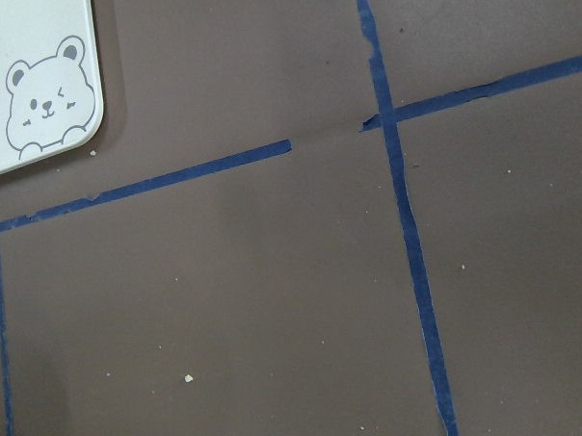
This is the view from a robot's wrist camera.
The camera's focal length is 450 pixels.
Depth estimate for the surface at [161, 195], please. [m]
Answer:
about 0.374 meters
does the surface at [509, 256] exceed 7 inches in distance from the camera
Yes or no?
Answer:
yes
